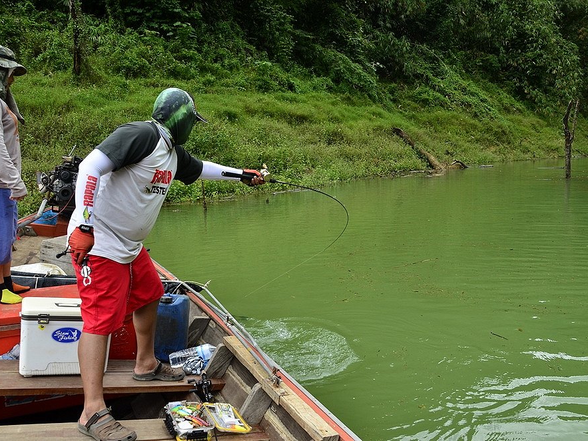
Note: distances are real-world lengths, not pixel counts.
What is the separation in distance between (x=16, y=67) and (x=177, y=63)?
602 inches

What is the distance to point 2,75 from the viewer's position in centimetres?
374

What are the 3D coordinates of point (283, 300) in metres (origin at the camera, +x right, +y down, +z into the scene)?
(-0.11, 0.84, 5.99)

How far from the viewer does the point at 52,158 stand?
12.1 meters

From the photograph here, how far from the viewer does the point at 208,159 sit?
14.1 m

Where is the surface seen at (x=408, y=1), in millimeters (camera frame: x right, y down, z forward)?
(5322, -10162, 26335)

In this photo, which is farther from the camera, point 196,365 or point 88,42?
point 88,42

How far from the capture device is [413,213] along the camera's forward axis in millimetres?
10557

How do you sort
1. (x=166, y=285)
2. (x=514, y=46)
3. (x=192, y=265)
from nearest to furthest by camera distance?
(x=166, y=285), (x=192, y=265), (x=514, y=46)

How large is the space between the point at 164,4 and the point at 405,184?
1154 centimetres

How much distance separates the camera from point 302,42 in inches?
947

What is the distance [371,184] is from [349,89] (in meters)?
8.52

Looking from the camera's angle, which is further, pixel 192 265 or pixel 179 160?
pixel 192 265

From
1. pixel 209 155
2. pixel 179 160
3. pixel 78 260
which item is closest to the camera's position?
pixel 78 260

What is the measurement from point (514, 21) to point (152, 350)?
3096 cm

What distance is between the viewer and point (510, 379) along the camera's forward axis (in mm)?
4103

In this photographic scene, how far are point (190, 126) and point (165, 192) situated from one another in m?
0.38

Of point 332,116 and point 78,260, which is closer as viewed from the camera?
point 78,260

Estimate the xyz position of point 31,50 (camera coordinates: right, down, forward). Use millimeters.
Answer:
(-7688, -4967, 16805)

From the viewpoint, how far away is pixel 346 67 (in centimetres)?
2361

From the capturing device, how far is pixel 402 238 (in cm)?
855

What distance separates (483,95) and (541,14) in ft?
21.4

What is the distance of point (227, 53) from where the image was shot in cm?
2075
